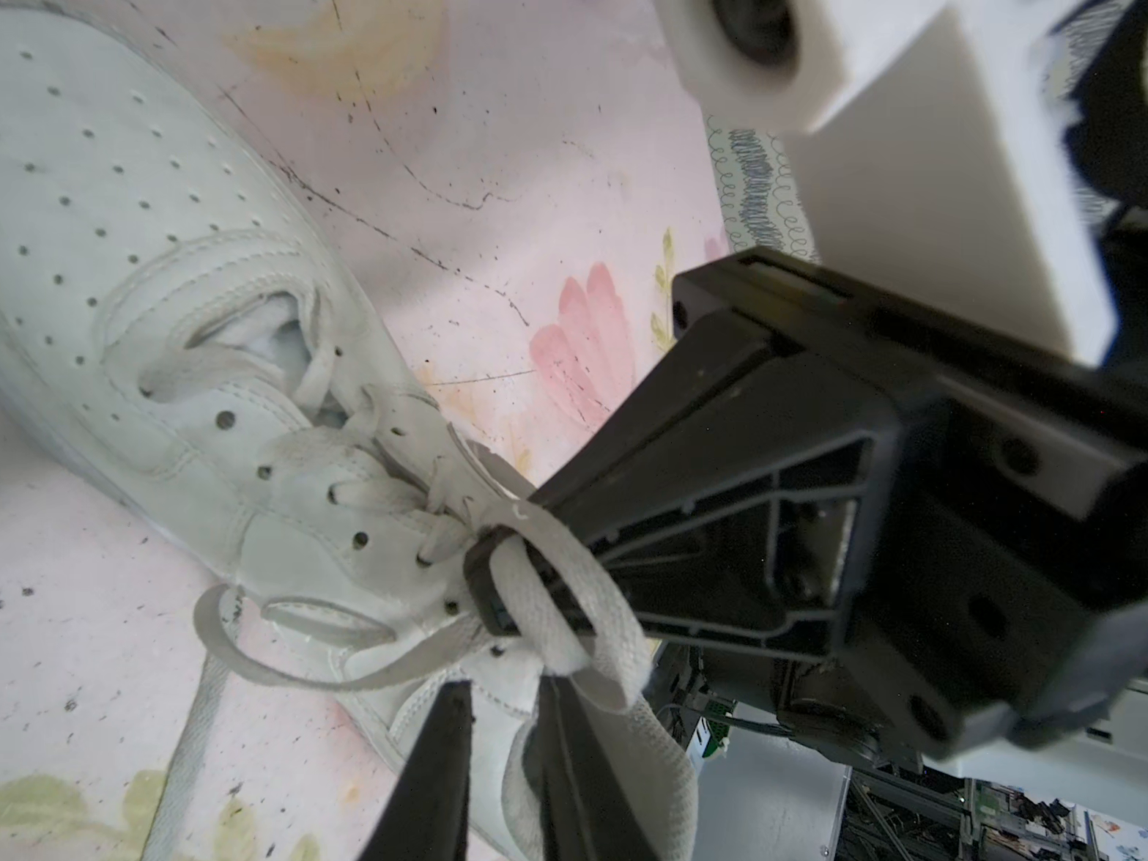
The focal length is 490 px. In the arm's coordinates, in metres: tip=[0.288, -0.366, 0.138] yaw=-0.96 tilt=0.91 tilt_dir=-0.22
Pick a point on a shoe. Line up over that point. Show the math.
Shoe: pixel (112, 258)
Going straight down, the gripper lands at: (417, 664)
Error right in the picture ≈ -0.060 m
Error up in the picture ≈ 0.083 m
Picture right, in the arm's axes = (cos(yaw), sin(yaw)) = (cos(-0.96), sin(-0.96)) = (0.574, -0.819)
Picture up, in the arm's axes = (-sin(yaw), cos(yaw)) = (0.819, 0.574)
Move = error right · picture right + error up · picture up = -0.060 · (0.574, -0.819) + 0.083 · (0.819, 0.574) = (0.034, 0.097) m
Target = tip + move = (0.288, -0.366) + (0.034, 0.097) = (0.322, -0.269) m
Distance to move = √(0.034² + 0.097²) = 0.103 m
Lined up to begin with (within 0.02 m)? 0.103 ≥ 0.02, so no
